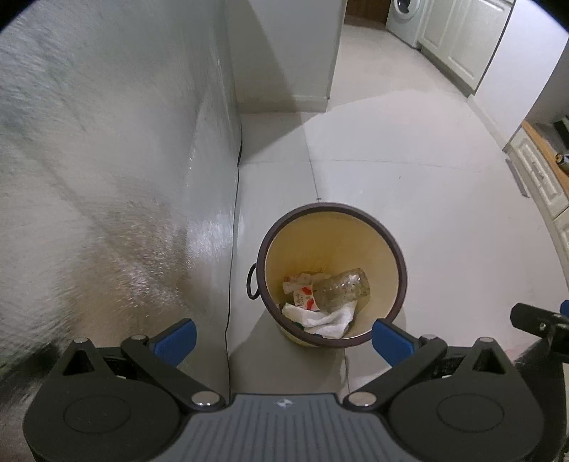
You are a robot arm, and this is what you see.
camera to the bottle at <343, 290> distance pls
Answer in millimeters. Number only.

560

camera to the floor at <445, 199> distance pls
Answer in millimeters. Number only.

834

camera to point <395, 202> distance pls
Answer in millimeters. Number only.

810

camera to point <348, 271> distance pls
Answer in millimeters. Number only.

564

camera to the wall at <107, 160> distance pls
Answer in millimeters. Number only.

140

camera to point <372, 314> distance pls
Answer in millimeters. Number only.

503

